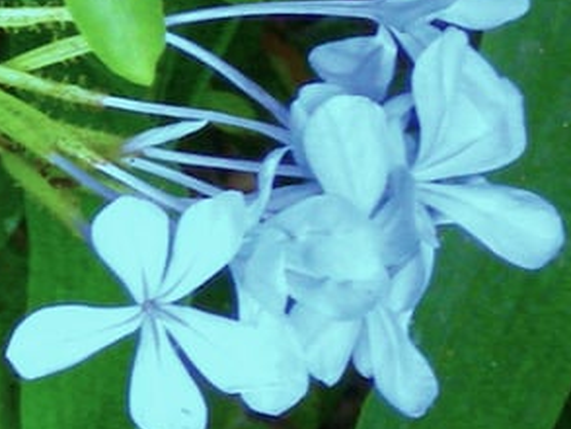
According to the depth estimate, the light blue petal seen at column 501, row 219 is 252 mm from the camera.
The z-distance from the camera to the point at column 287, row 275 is 246 mm.
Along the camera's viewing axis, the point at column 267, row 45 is 357 mm out.
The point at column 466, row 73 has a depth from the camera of 249 mm.
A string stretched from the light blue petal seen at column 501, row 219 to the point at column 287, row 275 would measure 23 mm.
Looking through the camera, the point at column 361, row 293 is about 241 mm away.
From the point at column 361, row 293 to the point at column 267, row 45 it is 120 mm.
